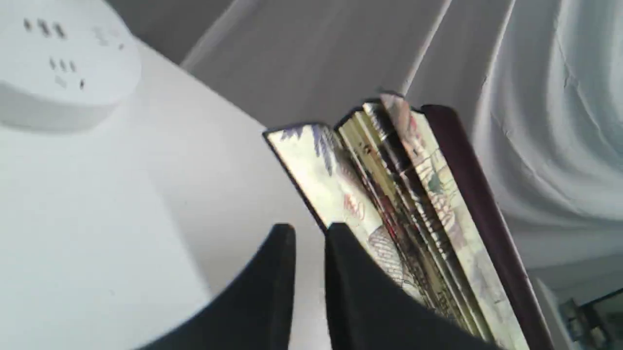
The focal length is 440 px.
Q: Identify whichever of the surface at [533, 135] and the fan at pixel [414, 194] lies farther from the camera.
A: The surface at [533, 135]
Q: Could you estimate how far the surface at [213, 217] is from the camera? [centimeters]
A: 33.7cm
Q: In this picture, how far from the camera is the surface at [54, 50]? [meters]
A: 0.285m
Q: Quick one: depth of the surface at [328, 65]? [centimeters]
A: 128.5cm
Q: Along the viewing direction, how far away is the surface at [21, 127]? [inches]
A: 10.1in
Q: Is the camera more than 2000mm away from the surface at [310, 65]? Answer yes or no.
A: No
